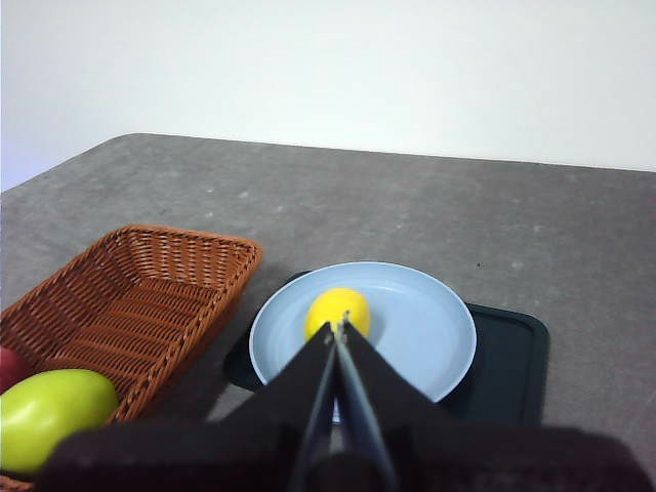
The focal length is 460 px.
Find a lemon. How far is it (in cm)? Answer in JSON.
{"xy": [338, 302], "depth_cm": 39.4}
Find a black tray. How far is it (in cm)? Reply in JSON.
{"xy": [502, 388], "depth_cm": 37.5}
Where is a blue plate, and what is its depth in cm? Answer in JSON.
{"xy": [422, 332], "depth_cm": 42.2}
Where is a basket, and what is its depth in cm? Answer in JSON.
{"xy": [133, 308], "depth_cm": 49.3}
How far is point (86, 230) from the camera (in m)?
0.659
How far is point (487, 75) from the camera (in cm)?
66.9
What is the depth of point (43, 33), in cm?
92.1
